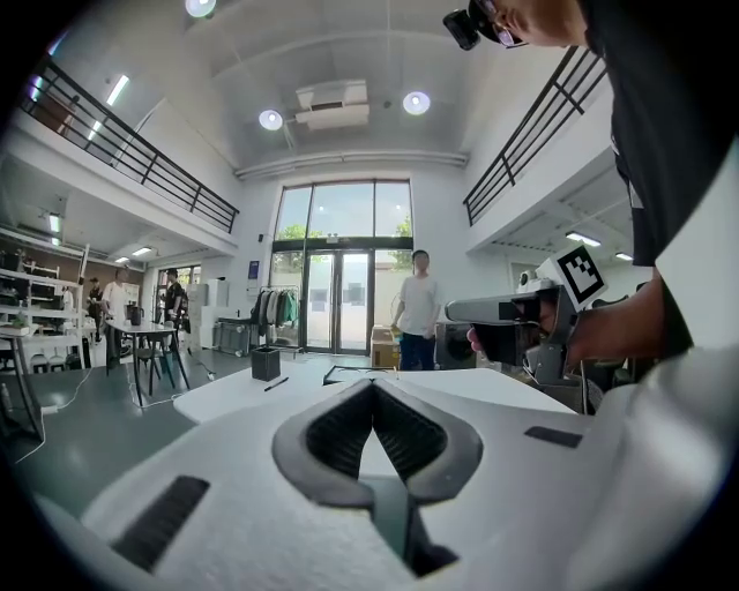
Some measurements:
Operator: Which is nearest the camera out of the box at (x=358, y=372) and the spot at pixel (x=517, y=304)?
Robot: spot at pixel (x=517, y=304)
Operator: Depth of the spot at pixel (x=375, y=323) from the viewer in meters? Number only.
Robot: 4.00
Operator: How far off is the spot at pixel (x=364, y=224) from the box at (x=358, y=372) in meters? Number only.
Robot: 4.12
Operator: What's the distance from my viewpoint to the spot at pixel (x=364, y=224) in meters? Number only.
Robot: 4.20
